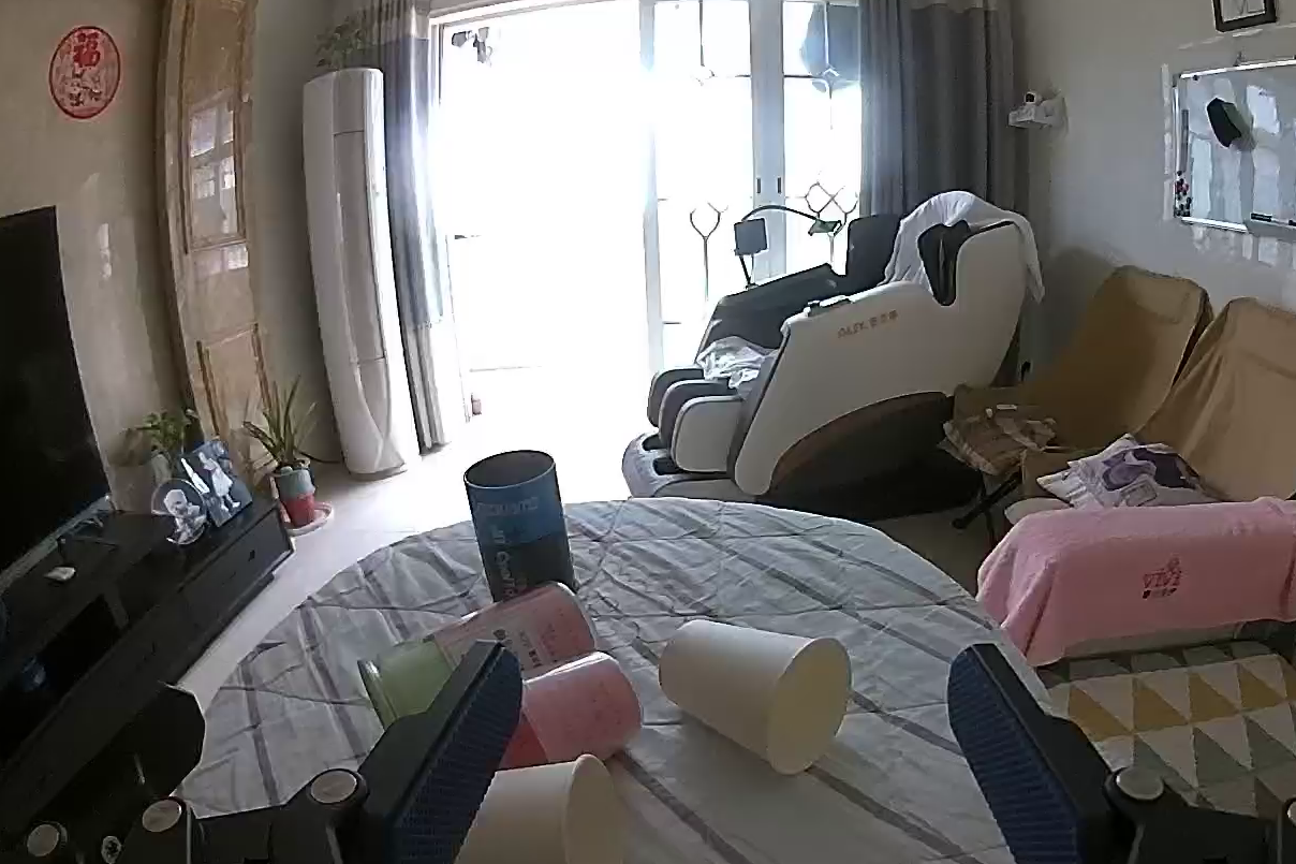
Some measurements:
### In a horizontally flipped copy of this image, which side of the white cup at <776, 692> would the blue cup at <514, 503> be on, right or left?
right

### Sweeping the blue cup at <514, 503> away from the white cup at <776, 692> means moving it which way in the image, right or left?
left

